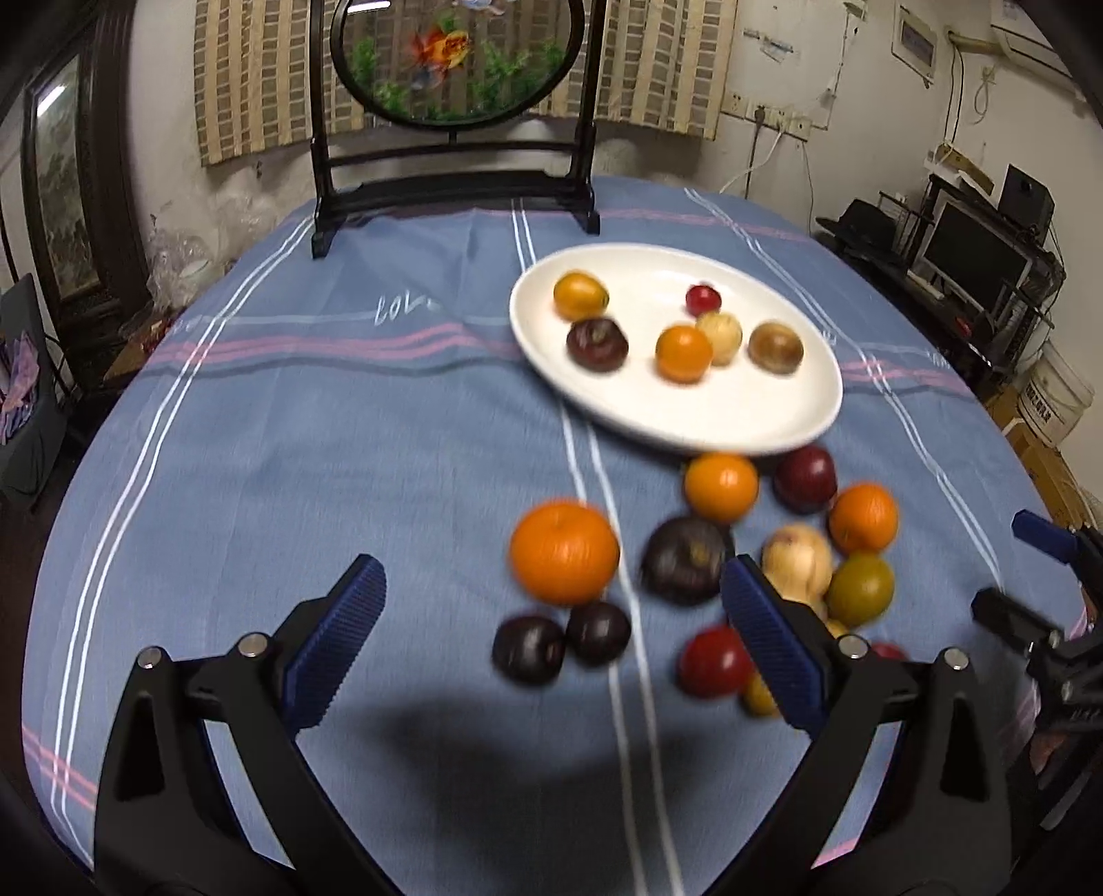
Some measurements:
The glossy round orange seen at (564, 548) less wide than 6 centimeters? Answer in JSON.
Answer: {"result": true}
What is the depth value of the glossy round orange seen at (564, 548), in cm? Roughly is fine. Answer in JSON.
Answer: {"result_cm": 16}
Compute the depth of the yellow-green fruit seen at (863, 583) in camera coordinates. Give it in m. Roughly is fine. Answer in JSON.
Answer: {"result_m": 0.16}
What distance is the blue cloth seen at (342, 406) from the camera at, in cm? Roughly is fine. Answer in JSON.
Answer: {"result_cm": 25}
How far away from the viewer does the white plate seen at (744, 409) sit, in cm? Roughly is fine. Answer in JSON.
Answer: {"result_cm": 27}
